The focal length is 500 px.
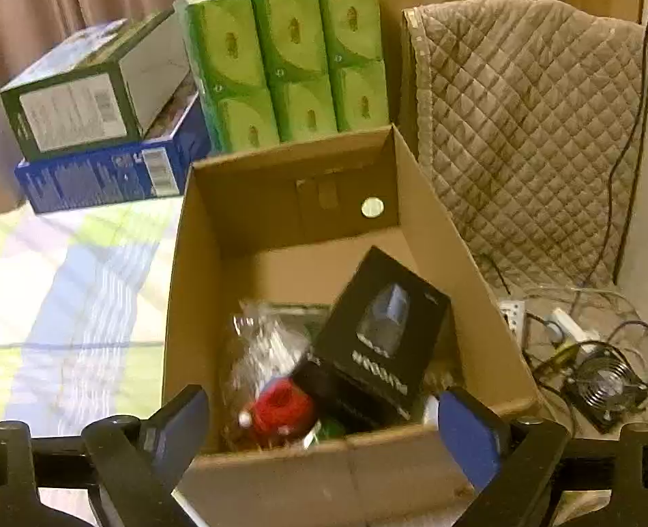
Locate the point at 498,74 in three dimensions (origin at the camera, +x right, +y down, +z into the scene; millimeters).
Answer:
(263, -286, 702)

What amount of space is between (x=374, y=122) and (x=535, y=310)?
1.447 ft

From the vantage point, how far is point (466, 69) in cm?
70.3

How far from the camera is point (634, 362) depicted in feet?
2.43

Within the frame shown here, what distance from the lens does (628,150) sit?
2.448 ft

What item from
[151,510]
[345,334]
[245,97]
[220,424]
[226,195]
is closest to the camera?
[151,510]

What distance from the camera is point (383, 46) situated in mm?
703

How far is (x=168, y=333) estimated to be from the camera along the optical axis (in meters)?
0.33

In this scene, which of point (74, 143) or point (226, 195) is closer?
point (226, 195)

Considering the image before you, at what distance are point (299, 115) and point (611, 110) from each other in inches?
19.84

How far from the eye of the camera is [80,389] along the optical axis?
46.3 cm

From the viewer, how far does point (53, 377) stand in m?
0.48

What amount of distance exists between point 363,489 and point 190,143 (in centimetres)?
56.4

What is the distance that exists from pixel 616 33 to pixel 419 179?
51.4 cm

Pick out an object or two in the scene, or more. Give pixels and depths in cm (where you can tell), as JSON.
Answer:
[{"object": "glossy black carton", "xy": [380, 340], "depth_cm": 34.8}, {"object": "brown cardboard box", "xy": [345, 457], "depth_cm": 25.7}, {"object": "crinkled clear bag", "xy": [264, 340]}]

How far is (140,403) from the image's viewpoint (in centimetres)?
44.5

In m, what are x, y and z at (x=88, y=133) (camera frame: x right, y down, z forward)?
(-0.324, -0.180, 0.636)

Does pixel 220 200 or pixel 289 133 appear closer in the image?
pixel 220 200
